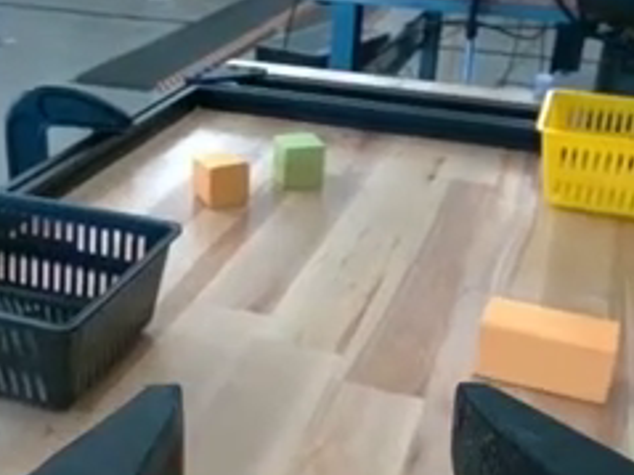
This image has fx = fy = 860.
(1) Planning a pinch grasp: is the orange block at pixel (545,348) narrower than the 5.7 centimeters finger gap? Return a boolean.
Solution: True
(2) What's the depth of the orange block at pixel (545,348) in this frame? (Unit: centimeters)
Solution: 39.0 centimeters, roughly.
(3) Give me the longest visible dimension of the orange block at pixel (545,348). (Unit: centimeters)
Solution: It's 5.8 centimeters long.
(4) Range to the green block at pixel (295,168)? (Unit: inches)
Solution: It's roughly 24.3 inches from the lens.
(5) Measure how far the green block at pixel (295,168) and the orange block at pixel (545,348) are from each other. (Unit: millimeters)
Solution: Close to 272 millimeters.
